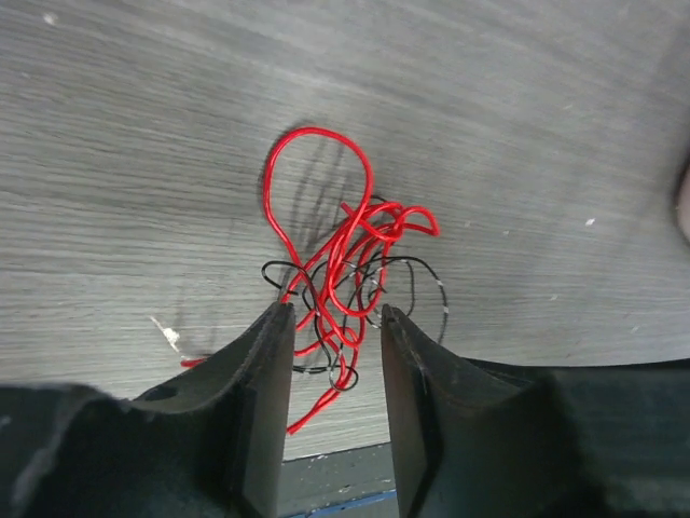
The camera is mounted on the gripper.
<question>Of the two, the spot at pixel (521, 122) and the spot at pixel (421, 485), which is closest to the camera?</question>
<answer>The spot at pixel (421, 485)</answer>
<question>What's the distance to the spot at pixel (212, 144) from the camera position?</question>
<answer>0.162 m</answer>
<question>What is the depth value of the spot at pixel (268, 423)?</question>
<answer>0.099 m</answer>
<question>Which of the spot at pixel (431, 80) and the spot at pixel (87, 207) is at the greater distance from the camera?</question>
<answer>The spot at pixel (431, 80)</answer>
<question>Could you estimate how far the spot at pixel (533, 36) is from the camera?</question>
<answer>0.202 m</answer>
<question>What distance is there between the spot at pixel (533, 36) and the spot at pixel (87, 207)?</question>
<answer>0.211 m</answer>
